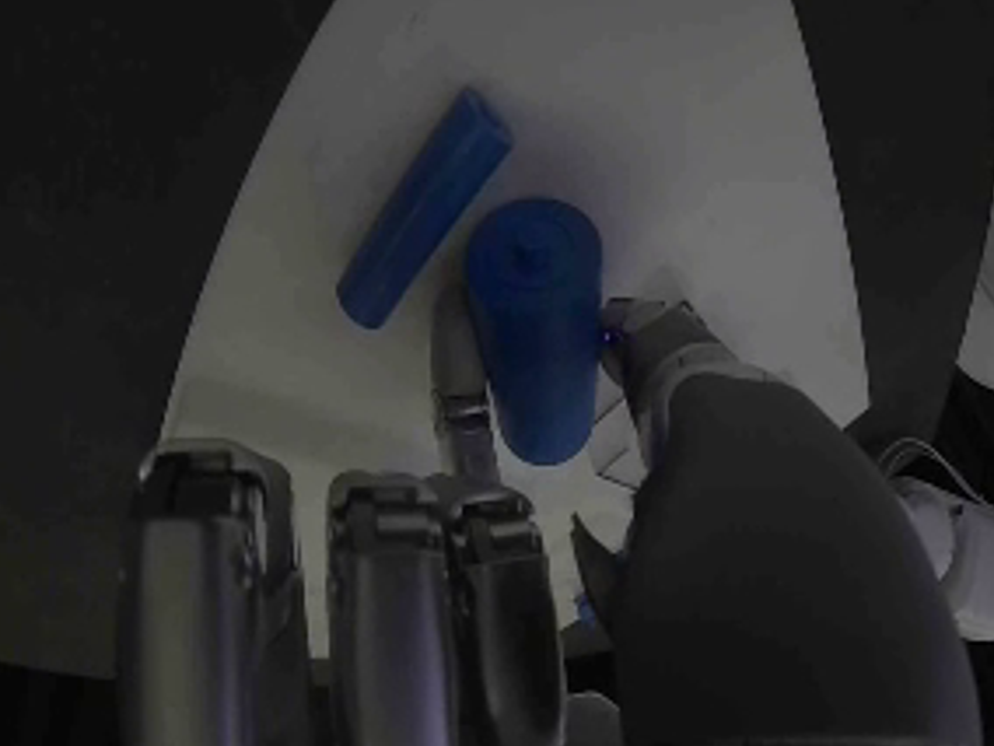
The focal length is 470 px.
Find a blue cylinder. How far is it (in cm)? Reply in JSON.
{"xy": [467, 145], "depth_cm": 8.7}
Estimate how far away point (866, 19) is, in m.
0.106
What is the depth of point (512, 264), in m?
0.110
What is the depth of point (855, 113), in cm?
13.1
